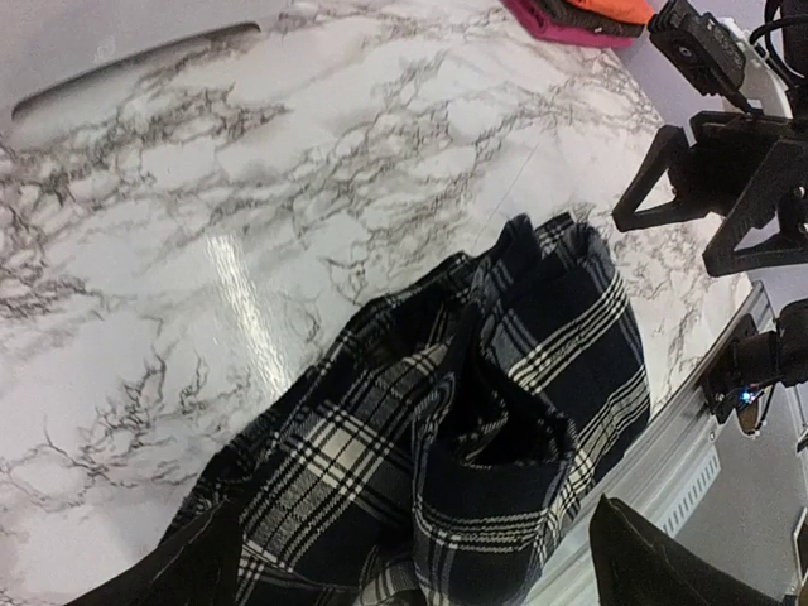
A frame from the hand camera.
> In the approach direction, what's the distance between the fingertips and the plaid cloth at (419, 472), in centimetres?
3.9 centimetres more.
